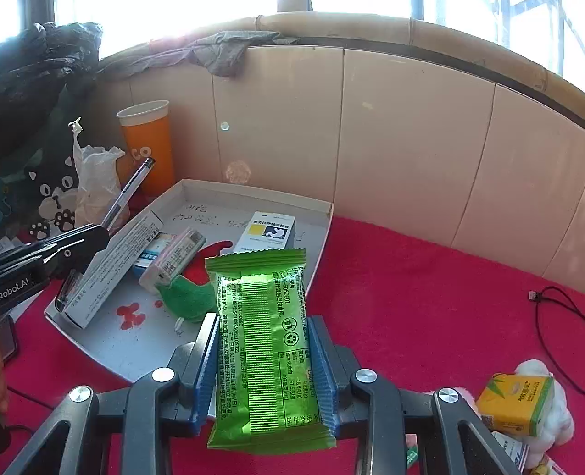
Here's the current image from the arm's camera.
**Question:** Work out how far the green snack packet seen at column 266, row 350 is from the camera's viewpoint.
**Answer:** 105mm from the camera.

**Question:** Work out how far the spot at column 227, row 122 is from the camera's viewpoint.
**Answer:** 412mm from the camera.

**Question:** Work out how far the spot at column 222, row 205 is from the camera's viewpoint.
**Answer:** 439mm from the camera.

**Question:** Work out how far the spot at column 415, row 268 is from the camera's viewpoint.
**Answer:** 349mm from the camera.

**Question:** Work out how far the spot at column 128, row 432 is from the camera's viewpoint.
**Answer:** 47mm from the camera.

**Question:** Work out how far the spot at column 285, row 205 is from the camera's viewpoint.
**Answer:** 411mm from the camera.

